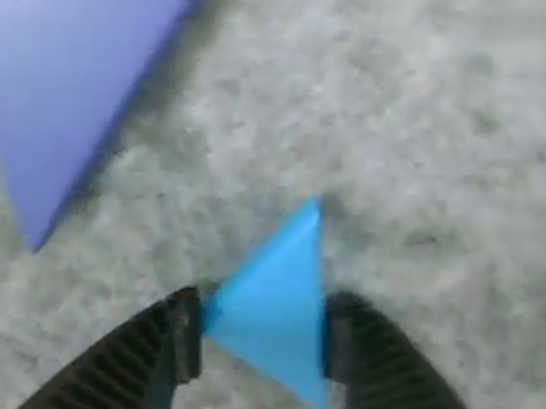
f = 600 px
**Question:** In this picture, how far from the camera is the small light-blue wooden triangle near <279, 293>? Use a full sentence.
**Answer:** Seen from the camera, the small light-blue wooden triangle near <279, 293> lies at a depth of 11.0 cm.

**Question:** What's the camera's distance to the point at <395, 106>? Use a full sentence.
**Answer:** The camera is separated from the point at <395, 106> by 10.5 cm.

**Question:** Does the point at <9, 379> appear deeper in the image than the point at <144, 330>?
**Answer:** yes

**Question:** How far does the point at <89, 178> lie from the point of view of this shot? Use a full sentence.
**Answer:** The estimated depth of the point at <89, 178> from the camera is 11.1 cm.

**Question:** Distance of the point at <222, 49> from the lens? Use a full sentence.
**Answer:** In camera coordinates, the point at <222, 49> has a depth of 10.1 cm.

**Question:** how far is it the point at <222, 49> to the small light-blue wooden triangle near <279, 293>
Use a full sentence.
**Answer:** The Euclidean distance from the point at <222, 49> to the small light-blue wooden triangle near <279, 293> measures 4.4 cm.

